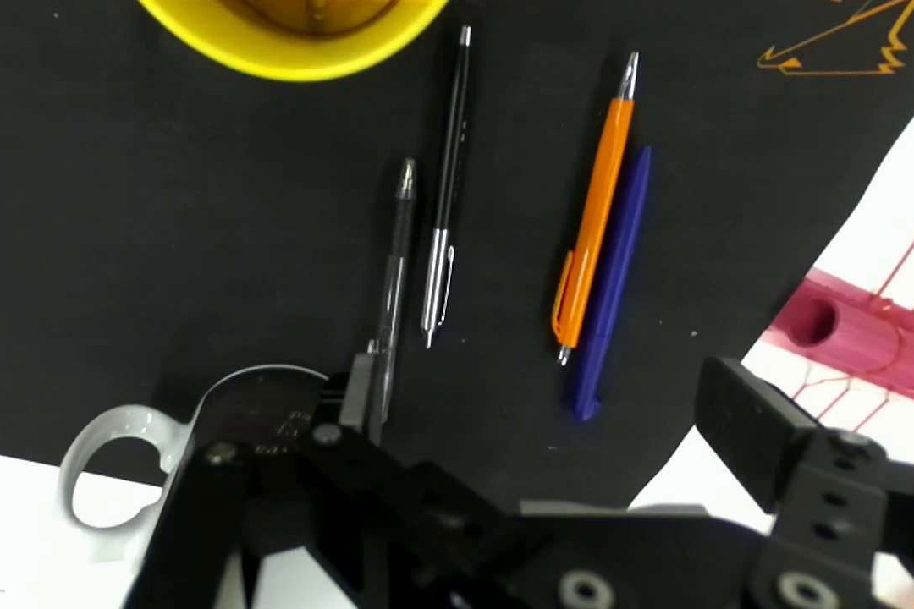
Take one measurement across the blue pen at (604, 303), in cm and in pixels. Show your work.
Physical span ≈ 13.3 cm
Edges: (579, 419), (638, 155)
Span in pixels = √((638 − 579)² + (419 − 155)²) = 271 px
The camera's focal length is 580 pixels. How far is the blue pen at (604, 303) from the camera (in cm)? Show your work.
Depth = focal length × physical span / span in pixels = 580 × 13.3 / 271 = 28.5 cm
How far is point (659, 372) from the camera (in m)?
0.301
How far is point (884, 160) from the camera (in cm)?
26.0
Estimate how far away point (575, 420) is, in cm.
31.0
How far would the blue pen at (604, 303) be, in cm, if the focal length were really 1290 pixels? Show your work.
Depth = focal length × physical span / span in pixels = 1290 × 13.3 / 271 = 63.3 cm
